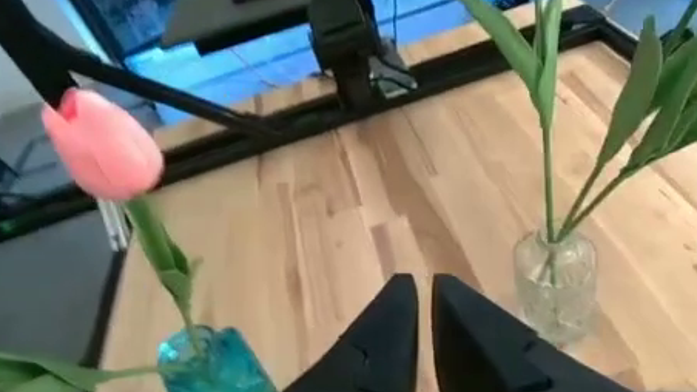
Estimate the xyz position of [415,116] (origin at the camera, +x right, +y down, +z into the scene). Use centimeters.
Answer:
(9.8, -11.4, 72.0)

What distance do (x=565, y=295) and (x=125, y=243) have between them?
56.7 cm

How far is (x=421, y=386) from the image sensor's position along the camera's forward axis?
419 mm

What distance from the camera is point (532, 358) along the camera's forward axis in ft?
0.22

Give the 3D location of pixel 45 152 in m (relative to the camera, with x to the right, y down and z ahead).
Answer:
(-1.869, -0.271, 3.223)

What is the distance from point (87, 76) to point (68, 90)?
29 mm

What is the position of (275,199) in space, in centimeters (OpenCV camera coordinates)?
(-9.5, 0.5, 67.3)

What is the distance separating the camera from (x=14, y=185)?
3.02 metres

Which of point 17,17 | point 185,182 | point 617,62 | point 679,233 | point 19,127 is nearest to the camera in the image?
point 679,233

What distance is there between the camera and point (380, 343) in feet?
0.23

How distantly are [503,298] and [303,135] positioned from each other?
0.41 meters

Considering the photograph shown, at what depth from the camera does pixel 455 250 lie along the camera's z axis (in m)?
0.52

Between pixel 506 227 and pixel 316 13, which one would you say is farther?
pixel 316 13

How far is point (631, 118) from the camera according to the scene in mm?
264

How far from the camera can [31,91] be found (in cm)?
355.4

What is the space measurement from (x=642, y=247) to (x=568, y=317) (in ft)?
0.43

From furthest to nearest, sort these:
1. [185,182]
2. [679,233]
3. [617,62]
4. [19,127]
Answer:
[19,127], [185,182], [617,62], [679,233]

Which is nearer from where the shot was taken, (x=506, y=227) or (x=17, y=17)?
(x=506, y=227)

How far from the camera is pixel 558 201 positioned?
52.6 centimetres

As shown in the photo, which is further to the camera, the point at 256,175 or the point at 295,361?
the point at 256,175

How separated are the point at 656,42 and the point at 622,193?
320 millimetres

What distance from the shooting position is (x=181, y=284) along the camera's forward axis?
26.4cm

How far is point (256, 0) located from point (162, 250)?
981mm
